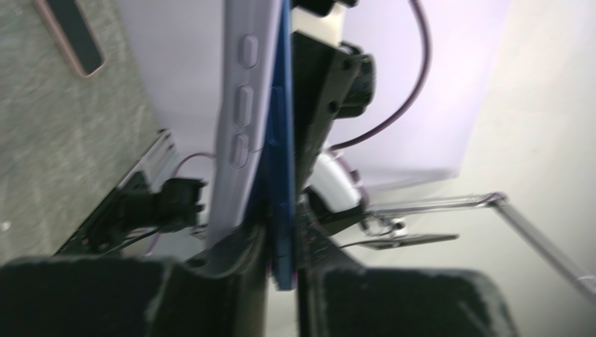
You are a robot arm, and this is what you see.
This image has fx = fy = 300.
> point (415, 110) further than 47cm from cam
yes
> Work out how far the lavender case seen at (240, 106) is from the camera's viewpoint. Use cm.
8.5cm
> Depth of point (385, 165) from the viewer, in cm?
93.2cm
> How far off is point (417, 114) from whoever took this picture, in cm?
84.9cm
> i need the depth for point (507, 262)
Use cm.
133.2cm
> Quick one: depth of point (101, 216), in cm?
48.2cm
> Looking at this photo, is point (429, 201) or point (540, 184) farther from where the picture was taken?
point (540, 184)
